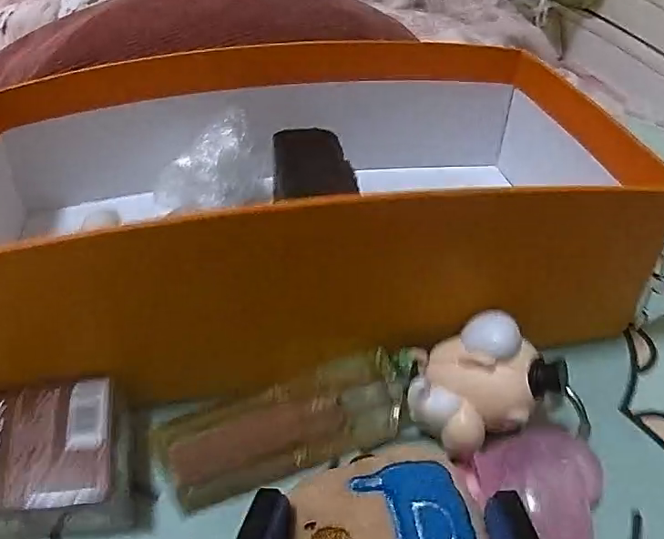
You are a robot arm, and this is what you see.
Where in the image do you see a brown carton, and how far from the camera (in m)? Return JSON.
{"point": [41, 456], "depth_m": 0.13}
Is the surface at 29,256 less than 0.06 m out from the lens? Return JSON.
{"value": false}
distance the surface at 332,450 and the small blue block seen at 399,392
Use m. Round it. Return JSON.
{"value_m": null}
